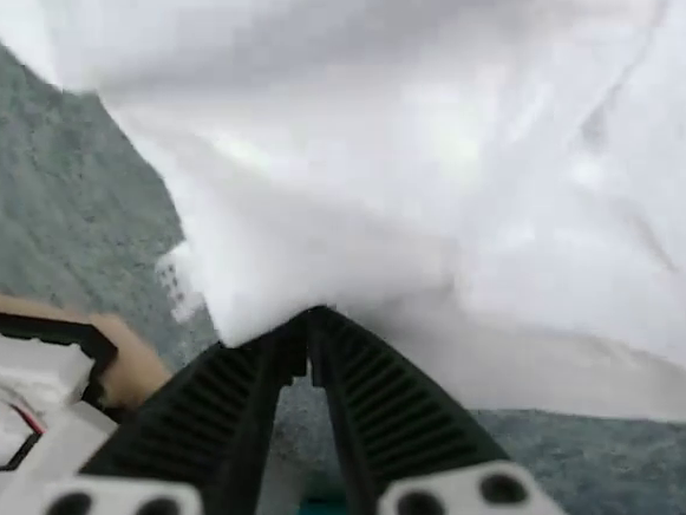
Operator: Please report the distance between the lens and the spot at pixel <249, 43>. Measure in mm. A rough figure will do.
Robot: 113
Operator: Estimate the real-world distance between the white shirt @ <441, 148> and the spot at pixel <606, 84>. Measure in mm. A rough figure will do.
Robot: 35
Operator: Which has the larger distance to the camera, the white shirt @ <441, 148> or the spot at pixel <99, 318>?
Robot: spot at pixel <99, 318>
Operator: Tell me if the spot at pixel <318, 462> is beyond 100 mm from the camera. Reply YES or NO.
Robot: YES
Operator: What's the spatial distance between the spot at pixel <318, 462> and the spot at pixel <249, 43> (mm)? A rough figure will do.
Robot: 148
